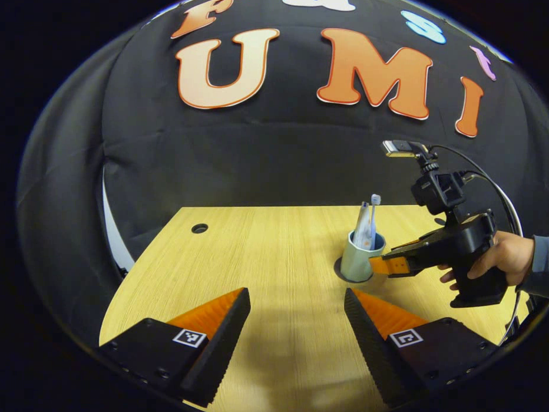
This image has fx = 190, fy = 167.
What depth does the camera see the spot at pixel [371, 117] at? ~43.9 cm
Of the spot at pixel [137, 212] and the spot at pixel [224, 93], which has the smaller depth? the spot at pixel [224, 93]
Quick one: depth of the spot at pixel [224, 274]? ~41.1 cm
